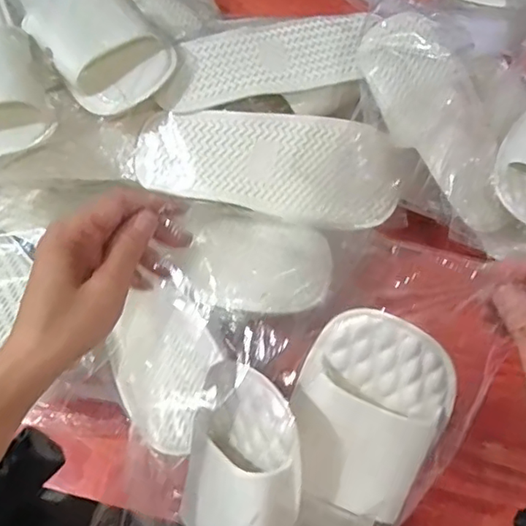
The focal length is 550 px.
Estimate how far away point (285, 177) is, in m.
0.53
